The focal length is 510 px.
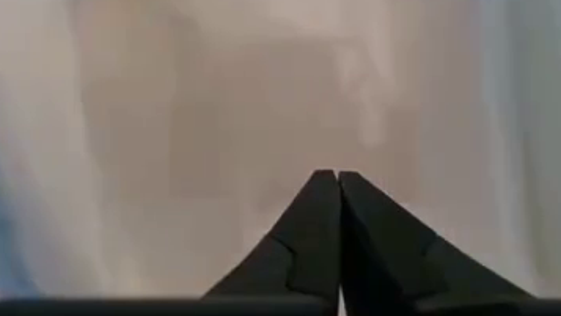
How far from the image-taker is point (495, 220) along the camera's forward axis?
0.589 ft

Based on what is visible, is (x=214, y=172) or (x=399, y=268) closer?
(x=399, y=268)

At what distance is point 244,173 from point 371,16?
69mm

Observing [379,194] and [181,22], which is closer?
[379,194]

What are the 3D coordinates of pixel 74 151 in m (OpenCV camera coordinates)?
(-0.072, -0.003, 0.180)

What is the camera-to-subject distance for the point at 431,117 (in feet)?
0.57

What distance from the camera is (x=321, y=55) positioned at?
6.76 inches

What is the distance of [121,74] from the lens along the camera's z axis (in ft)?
0.57

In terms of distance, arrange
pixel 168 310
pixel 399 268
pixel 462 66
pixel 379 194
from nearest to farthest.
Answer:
pixel 168 310 → pixel 399 268 → pixel 379 194 → pixel 462 66

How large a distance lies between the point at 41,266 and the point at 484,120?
16.3 centimetres

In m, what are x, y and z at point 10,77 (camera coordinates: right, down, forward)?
(-0.094, -0.028, 0.178)

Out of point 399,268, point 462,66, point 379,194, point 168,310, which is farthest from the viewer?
point 462,66

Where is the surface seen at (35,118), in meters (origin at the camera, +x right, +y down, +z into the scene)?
(-0.086, -0.014, 0.180)

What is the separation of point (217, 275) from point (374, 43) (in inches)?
3.86

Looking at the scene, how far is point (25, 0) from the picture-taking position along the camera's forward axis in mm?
173

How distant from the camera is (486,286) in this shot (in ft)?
0.20

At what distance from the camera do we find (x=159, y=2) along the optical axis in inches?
6.73

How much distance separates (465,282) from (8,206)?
170 mm

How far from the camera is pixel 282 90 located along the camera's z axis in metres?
0.17

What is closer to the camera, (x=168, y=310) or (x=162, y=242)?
(x=168, y=310)

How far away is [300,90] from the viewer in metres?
0.17

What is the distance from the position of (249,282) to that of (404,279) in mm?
19
